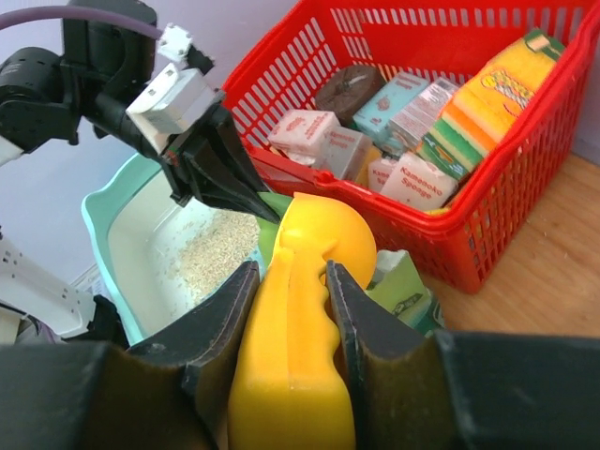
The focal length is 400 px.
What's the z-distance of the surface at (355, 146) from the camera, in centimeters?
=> 56.2 centimeters
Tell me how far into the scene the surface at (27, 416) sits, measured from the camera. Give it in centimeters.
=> 3.1 centimeters
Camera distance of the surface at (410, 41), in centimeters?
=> 60.3 centimeters
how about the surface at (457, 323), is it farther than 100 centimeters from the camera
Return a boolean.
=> false
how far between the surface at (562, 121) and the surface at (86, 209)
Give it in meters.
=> 0.783 meters
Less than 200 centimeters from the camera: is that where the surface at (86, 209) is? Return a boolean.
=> true
